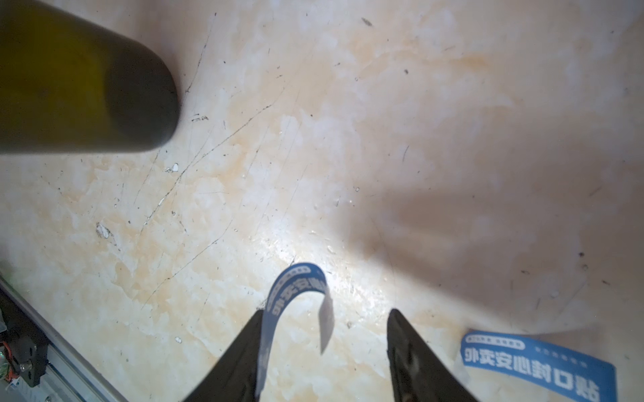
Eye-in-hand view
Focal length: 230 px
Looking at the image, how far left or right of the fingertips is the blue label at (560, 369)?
112mm to the right

